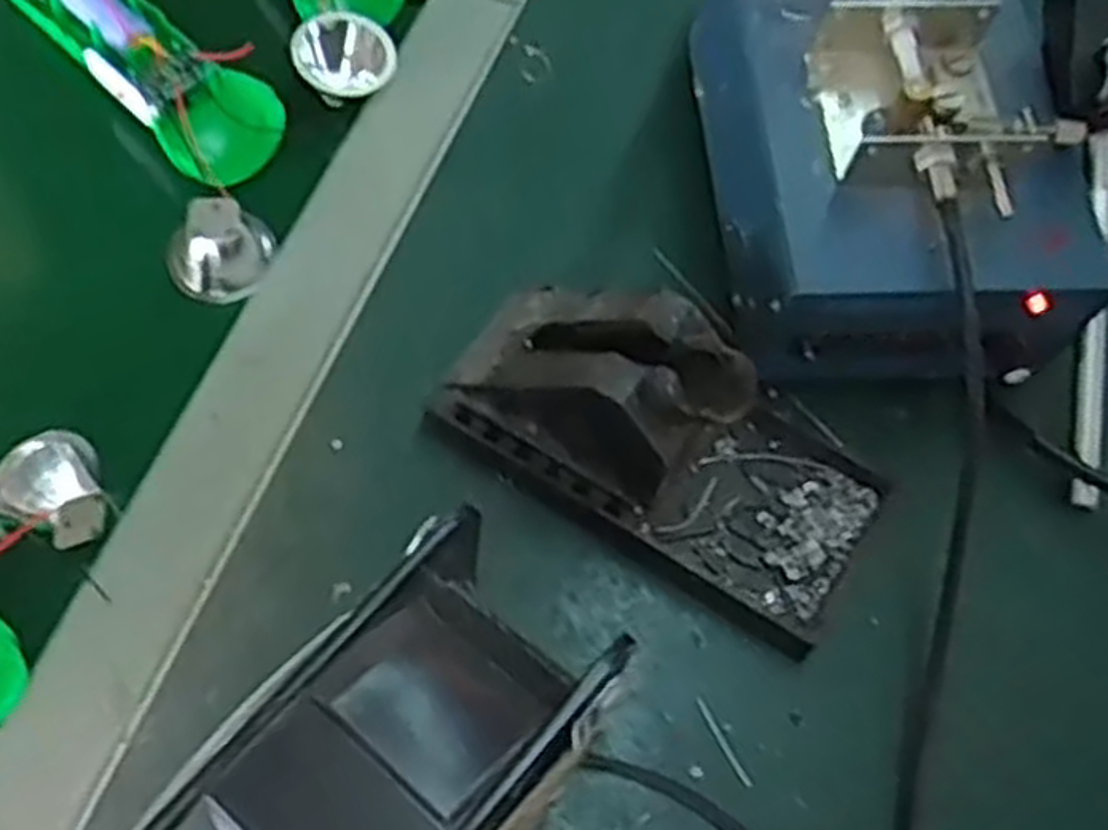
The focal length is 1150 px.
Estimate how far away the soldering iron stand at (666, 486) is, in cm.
40.4
